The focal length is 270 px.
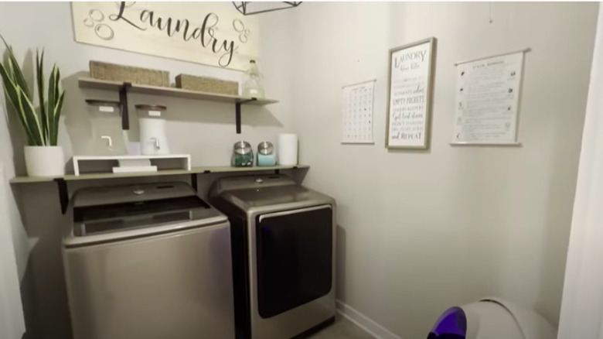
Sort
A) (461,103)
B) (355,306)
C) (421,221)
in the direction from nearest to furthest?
(461,103)
(421,221)
(355,306)

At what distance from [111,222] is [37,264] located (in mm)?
664

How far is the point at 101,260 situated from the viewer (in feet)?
3.60

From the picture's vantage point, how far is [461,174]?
51.0 inches

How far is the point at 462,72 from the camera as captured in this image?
49.3 inches

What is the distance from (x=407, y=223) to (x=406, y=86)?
0.78 meters

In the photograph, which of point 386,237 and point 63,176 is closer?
point 63,176

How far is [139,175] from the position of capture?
1519 millimetres

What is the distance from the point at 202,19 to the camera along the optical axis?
185cm

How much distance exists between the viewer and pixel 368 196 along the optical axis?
1764mm

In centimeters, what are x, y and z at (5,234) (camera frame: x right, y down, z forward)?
(-101, 22, 91)

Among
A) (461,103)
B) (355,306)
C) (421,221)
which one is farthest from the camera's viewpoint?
(355,306)

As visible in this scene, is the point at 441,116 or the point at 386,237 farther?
the point at 386,237

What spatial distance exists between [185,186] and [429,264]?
5.04ft

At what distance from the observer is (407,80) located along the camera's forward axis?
1473mm

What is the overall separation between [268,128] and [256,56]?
570mm

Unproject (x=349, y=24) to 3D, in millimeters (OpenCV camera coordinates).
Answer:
(321, -962, 1773)

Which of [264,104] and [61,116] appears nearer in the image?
[61,116]

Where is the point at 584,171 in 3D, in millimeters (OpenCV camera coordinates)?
(609, 4, 576)

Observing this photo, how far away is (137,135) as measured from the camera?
1.71m

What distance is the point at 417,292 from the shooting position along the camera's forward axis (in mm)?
1536

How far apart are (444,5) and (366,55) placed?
1.59 feet

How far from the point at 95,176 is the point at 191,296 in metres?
0.78
